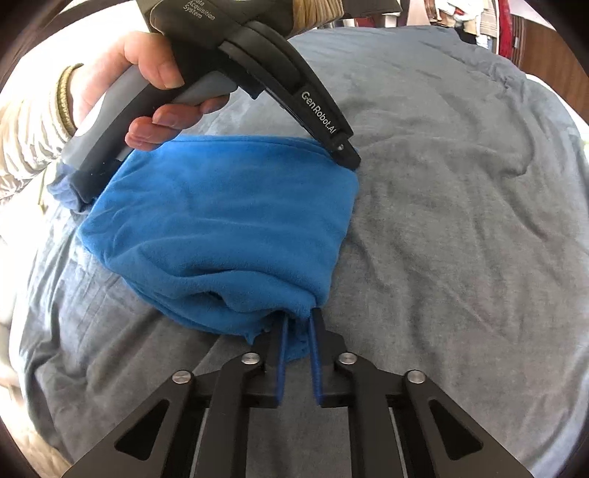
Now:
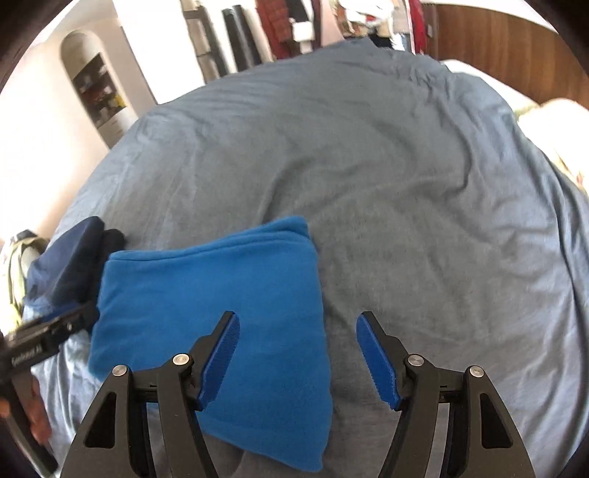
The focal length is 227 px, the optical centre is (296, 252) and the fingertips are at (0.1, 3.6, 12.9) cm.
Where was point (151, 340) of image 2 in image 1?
[151, 210]
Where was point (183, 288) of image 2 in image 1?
[202, 168]
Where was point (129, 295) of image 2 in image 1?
[147, 170]
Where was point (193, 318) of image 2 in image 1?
[202, 196]
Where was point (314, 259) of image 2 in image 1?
[353, 185]
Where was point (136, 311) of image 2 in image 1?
[146, 184]
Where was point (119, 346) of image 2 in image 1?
[116, 212]
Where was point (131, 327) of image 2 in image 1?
[135, 198]
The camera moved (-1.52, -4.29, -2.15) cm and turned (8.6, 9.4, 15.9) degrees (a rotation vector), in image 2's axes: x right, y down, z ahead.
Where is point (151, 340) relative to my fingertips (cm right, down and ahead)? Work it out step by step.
In image 1: (151, 210)
Lens distortion: too large to triangulate
Estimated depth: about 15.2 cm
Right of the camera: about -12.2 cm
Down from the camera: about 7.5 cm
Offset = (right, down, depth) - fingertips = (-12.2, 7.5, 15.2) - (0.1, 3.6, 12.9) = (-12.3, 3.9, 2.3) cm
Between the fingers? no
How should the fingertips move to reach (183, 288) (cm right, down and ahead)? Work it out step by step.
In image 1: (202, 168)
Lens distortion: too large to triangulate
Estimated depth: about 17.6 cm
Right of the camera: about -9.7 cm
Down from the camera: about 3.1 cm
Offset = (right, down, depth) - fingertips = (-9.7, 3.1, 17.6) - (0.1, 3.6, 12.9) = (-9.8, -0.5, 4.7) cm
Between the fingers? no
